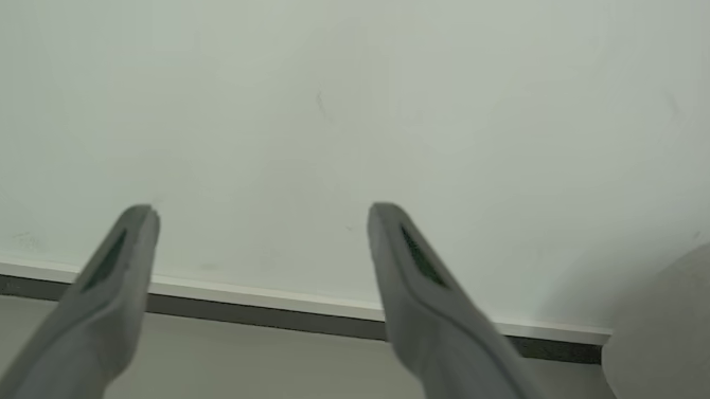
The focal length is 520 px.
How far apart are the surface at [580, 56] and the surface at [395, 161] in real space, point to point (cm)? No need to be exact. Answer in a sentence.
The segment joining the surface at [580, 56] and the surface at [395, 161] has a length of 25 centimeters.
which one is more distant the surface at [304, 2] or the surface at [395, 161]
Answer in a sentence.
Seen from the camera, of the surface at [304, 2] and the surface at [395, 161] the further one is the surface at [395, 161].
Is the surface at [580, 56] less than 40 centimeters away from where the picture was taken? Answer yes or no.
no
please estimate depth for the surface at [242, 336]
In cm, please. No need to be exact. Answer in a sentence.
As far as I can tell, the surface at [242, 336] is 78 centimeters from the camera.
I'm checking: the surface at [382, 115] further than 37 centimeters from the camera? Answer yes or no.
yes
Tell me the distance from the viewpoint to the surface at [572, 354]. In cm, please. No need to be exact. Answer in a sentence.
From the lens, the surface at [572, 354] is about 91 centimeters away.
